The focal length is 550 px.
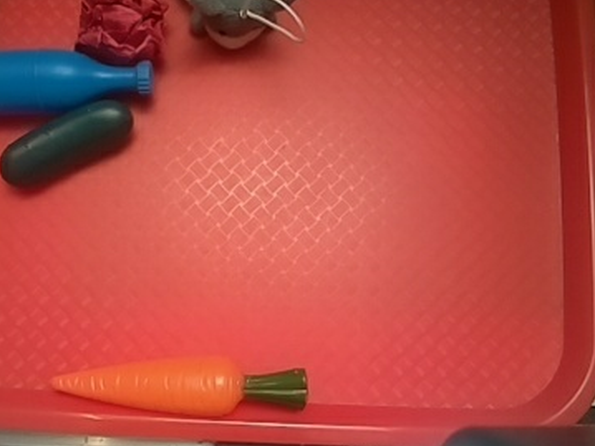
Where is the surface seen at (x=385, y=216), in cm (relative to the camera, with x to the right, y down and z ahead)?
(4.7, -0.3, 30.2)

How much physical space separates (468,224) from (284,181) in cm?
10.1

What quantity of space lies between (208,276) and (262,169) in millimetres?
64

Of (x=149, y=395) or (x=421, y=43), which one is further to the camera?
(x=421, y=43)

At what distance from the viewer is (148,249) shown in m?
0.279

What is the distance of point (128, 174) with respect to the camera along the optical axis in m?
0.284

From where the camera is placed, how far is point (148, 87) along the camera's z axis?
272 mm

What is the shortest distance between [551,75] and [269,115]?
0.164 m

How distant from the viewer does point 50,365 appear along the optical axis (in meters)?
0.259

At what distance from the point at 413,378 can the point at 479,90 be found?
0.536ft

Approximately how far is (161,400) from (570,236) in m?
0.234

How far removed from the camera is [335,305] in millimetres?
289

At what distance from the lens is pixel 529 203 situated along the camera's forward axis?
31.7 cm

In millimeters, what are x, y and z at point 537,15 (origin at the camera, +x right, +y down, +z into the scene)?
(139, -120, 342)

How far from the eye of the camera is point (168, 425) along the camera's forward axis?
253 millimetres

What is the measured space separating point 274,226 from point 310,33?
0.362 feet

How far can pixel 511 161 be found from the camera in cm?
32.0

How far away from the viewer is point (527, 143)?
32.4 cm

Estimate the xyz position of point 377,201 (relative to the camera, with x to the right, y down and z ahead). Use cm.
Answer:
(4.2, -1.1, 30.3)
